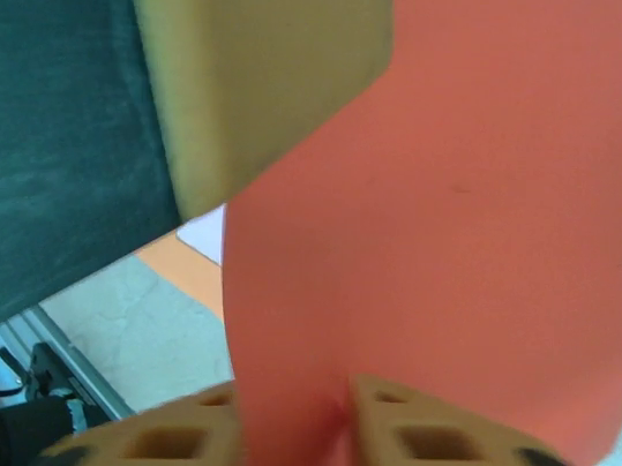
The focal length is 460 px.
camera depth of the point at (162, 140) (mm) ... 49
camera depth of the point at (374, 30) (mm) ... 61
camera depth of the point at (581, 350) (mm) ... 140
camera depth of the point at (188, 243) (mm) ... 319
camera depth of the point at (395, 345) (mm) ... 97
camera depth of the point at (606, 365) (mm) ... 149
